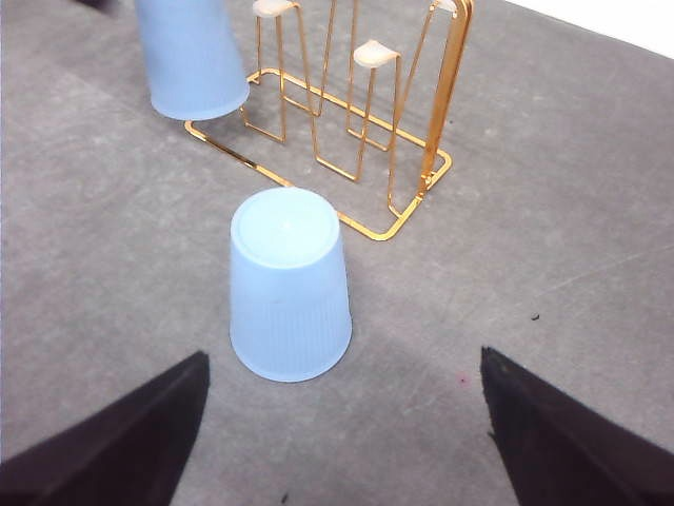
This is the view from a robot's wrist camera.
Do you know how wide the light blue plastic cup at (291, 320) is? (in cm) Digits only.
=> 6.7
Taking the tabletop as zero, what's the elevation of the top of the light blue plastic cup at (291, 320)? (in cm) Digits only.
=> 10.7
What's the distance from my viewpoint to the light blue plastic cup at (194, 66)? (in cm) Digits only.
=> 36.5
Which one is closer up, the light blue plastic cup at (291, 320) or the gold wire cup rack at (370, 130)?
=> light blue plastic cup
